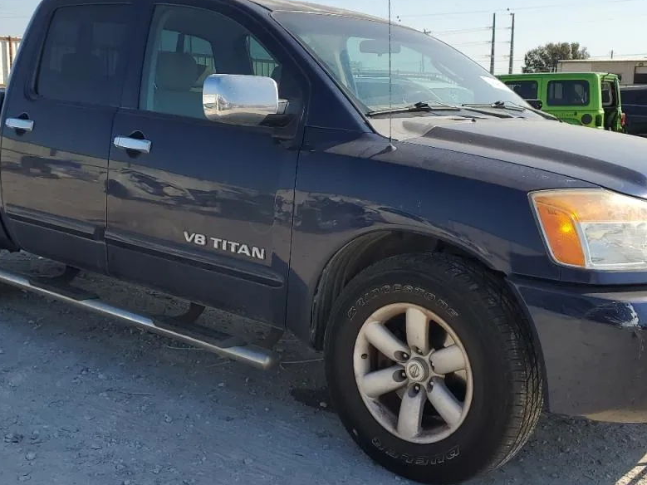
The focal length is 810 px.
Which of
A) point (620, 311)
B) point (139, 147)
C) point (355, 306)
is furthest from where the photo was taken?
point (139, 147)

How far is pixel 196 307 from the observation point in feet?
13.4

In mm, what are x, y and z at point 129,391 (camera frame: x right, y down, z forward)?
(-949, 727, 3952)

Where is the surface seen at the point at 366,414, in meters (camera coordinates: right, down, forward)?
(0.17, 0.68, 3.21)

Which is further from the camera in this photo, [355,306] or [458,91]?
[458,91]

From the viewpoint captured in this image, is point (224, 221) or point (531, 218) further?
point (224, 221)

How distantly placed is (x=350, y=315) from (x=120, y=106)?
1.71 m

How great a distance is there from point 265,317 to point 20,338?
73.0 inches

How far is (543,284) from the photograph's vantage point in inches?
109

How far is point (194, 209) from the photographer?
143 inches

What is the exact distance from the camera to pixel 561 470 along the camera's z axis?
10.9 ft

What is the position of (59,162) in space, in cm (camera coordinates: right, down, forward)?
(-139, -42, 422)

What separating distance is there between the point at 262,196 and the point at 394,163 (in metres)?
0.62

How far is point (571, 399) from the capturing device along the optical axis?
110 inches

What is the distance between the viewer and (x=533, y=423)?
295 cm

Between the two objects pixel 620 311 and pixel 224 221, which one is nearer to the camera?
pixel 620 311

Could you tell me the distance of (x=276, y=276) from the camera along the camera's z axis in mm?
3429

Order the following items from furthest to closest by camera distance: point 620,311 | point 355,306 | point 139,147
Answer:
point 139,147 > point 355,306 > point 620,311

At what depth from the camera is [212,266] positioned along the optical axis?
3.64 metres

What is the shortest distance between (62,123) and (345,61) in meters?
1.60

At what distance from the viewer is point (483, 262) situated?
2.90 metres

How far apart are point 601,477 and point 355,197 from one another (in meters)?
1.49

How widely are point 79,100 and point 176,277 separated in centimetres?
119
